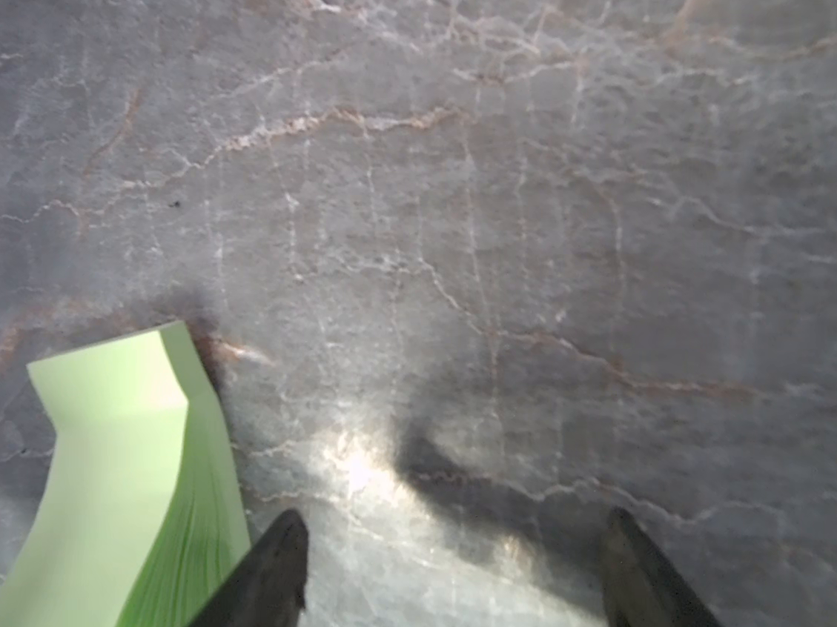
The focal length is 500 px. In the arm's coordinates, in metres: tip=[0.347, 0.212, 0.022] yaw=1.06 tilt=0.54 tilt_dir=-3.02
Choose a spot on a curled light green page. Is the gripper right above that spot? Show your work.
Curled light green page: pixel (136, 385)
Where the gripper would land: (470, 511)
Offset right in the image: about -0.086 m
Offset up in the image: about 0.019 m
Image right, in the arm's axes = (cos(yaw), sin(yaw)) = (cos(1.06), sin(1.06)) = (0.489, 0.872)
Image up, in the arm's axes = (-sin(yaw), cos(yaw)) = (-0.872, 0.489)
Move = offset right * image right + offset up * image up = -0.086 * (0.489, 0.872) + 0.019 * (-0.872, 0.489) = (-0.059, -0.066) m
New position = tip + move = (0.347, 0.212) + (-0.059, -0.066) = (0.288, 0.146) m
Length of the move = sqrt((-0.059)^2 + (-0.066)^2) = 0.089 m
Lined up (within 0.02 m)? 0.089 >= 0.02, so no
